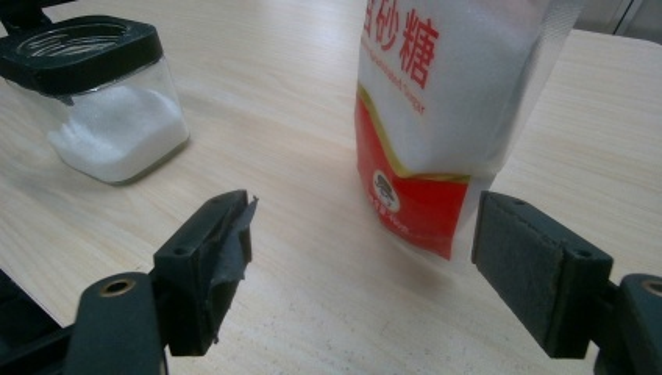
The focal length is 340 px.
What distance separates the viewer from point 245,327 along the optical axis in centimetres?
15.8

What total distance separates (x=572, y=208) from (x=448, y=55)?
0.168 m

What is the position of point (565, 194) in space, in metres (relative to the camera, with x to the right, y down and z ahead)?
(0.158, 0.005, 0.227)

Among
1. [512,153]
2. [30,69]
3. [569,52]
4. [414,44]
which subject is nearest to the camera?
[414,44]

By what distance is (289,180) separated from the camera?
233 mm

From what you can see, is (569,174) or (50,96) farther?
(569,174)

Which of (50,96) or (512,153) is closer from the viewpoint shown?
(50,96)

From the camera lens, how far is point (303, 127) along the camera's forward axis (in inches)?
11.12

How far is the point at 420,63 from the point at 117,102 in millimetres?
178

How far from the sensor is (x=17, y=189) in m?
0.227

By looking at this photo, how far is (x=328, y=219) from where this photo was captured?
20.7 cm

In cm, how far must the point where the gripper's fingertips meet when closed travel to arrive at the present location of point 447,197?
5.4

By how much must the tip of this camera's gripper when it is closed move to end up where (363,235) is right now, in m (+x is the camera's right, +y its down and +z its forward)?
(0.010, 0.021, 0.086)

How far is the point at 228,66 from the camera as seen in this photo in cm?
36.9

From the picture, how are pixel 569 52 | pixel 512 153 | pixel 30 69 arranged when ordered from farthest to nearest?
pixel 569 52 > pixel 512 153 > pixel 30 69

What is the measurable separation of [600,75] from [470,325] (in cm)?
35.5

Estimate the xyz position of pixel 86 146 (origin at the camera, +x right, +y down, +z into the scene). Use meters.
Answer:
(-0.151, -0.025, 0.209)

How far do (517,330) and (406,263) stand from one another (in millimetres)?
59

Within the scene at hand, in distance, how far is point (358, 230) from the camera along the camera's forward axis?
0.201 metres

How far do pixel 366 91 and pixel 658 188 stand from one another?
0.723ft

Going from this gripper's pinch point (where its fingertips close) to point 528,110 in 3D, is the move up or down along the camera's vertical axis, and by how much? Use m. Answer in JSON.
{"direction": "up", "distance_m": 0.032}

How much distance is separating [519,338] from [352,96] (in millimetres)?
237

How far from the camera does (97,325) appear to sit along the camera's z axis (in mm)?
53

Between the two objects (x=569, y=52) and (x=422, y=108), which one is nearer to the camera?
(x=422, y=108)

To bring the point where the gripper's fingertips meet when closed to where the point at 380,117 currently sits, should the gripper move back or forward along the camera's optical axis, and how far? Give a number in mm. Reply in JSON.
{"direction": "forward", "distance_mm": 55}

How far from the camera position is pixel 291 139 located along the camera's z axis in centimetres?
26.8

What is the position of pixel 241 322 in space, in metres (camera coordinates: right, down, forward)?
(-0.042, 0.064, 0.159)
